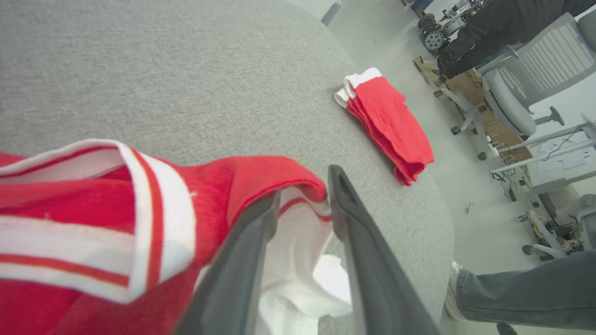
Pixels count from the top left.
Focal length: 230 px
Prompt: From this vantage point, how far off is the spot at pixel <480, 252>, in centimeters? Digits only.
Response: 124.5

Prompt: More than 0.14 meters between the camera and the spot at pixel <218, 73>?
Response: Yes.

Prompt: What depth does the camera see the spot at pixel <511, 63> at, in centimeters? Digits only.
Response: 172.0

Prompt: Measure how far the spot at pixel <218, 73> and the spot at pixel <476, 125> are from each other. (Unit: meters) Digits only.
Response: 2.636

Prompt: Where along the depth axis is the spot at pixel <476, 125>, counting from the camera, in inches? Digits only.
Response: 83.9

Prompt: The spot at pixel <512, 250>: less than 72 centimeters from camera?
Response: No.

